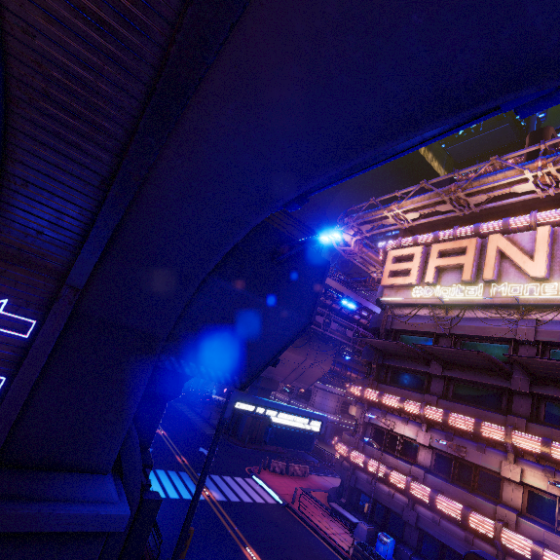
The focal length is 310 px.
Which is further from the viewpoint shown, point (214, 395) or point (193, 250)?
point (214, 395)

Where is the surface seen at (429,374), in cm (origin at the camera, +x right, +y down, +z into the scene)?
(1086, 691, 2236)

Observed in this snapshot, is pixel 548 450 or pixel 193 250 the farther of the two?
pixel 548 450

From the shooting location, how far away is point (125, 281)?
8487 millimetres

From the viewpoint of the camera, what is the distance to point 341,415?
53526mm

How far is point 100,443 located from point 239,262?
256 inches

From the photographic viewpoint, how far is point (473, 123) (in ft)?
14.8

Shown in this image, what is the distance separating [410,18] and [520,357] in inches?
666

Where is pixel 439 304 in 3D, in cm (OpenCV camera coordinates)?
(1181, 183, 2279)

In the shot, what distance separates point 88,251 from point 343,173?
19.8ft

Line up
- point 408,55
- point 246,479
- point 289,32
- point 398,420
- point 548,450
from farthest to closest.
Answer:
point 246,479 → point 398,420 → point 548,450 → point 289,32 → point 408,55

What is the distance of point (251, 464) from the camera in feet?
94.6

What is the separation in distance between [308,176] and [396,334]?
23.4 m

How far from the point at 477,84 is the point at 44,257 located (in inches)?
353

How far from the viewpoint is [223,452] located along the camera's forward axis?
29.6 metres

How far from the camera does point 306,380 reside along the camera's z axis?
39.8 meters

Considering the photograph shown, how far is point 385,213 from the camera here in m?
26.7

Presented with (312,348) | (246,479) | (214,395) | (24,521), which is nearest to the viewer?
(24,521)

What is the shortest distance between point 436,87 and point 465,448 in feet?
70.6

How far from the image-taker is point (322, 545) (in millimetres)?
18075

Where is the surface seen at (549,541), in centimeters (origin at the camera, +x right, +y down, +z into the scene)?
(1279, 1238, 1430)

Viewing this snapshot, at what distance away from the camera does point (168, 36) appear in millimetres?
3456

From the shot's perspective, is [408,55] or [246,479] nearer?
[408,55]
